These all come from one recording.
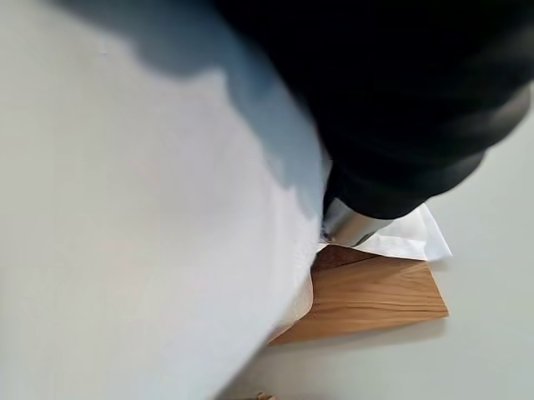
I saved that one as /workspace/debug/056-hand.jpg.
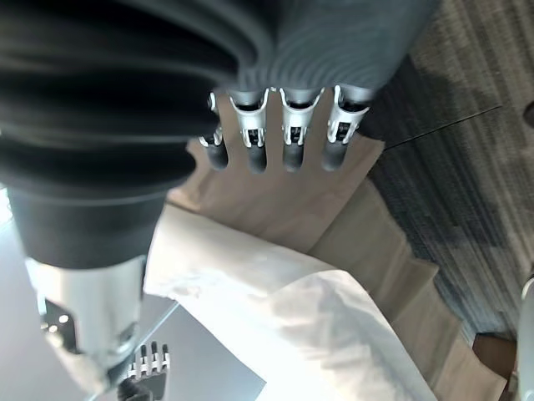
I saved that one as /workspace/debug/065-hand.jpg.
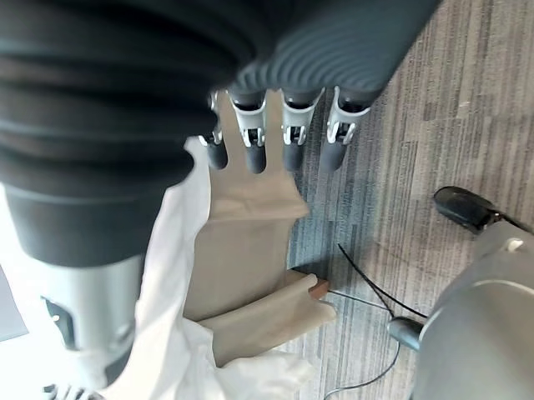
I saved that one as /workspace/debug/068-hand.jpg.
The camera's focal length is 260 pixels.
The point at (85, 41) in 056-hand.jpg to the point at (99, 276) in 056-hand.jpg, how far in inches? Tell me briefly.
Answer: roughly 2.1 inches
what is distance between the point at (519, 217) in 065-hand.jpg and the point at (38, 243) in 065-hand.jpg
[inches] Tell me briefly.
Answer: They're about 34.2 inches apart.
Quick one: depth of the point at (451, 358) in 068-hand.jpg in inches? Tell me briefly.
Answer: 7.0 inches, roughly.
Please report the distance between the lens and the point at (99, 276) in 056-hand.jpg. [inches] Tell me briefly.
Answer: The point at (99, 276) in 056-hand.jpg sits about 2.4 inches away.
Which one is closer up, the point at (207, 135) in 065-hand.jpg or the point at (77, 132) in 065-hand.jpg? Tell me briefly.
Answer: That's the point at (77, 132) in 065-hand.jpg.
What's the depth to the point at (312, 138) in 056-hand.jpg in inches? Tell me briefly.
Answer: That's 4.1 inches.
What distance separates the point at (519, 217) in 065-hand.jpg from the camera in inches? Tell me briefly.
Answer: It's roughly 24.1 inches from the lens.
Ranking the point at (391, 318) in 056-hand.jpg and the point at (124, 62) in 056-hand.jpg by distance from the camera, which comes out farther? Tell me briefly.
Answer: The point at (391, 318) in 056-hand.jpg is deeper.
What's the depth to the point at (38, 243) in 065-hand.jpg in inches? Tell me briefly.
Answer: About 2.6 inches from the camera.
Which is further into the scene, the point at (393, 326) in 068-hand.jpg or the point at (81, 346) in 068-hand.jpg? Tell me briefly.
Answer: It would be the point at (393, 326) in 068-hand.jpg.
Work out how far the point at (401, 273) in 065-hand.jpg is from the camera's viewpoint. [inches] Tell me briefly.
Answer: It's 21.6 inches away.
